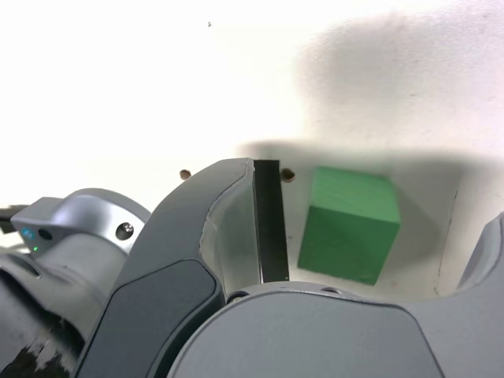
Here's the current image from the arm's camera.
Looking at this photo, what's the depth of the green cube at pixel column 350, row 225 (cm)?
Around 13.6 cm.

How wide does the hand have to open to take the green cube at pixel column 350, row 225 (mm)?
Around 39 mm.

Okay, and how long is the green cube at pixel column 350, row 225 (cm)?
Around 5.5 cm.

